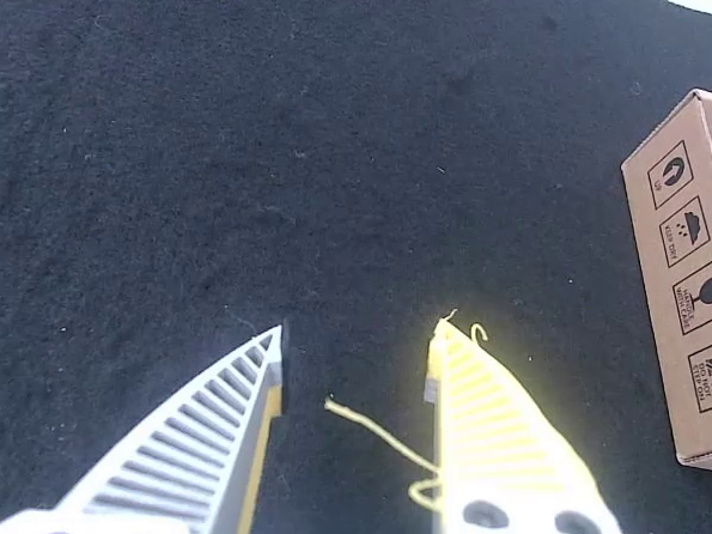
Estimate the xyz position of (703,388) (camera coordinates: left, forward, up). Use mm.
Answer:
(-132, 210, -46)

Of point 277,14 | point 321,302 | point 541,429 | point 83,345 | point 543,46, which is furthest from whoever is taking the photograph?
point 543,46

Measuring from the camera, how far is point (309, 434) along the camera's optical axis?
0.183 m

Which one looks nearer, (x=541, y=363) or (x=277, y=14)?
(x=541, y=363)

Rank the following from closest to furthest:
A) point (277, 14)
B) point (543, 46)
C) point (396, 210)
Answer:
point (396, 210) → point (277, 14) → point (543, 46)

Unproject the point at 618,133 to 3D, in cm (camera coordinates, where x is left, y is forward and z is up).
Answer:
(-14.3, 30.0, 7.3)

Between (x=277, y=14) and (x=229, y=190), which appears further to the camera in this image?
(x=277, y=14)

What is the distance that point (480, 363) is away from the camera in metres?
0.120

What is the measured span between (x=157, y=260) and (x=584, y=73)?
0.264 m

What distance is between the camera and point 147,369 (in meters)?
0.181

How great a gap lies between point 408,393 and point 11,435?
0.128 meters

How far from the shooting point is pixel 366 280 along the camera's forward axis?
0.716ft

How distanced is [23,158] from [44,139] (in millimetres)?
12

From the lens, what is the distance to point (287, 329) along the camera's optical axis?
0.200m

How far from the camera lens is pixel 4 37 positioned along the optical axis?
0.240 m

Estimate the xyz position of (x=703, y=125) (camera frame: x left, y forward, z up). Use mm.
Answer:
(-149, 236, 61)

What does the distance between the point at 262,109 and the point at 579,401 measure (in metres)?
0.184

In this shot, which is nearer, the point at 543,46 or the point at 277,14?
the point at 277,14

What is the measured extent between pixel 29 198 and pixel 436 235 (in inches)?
6.34

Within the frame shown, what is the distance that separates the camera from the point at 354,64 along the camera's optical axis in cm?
28.3

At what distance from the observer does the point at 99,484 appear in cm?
8.4

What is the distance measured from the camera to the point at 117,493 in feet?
0.271

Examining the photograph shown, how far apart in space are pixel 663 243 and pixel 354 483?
0.173 m
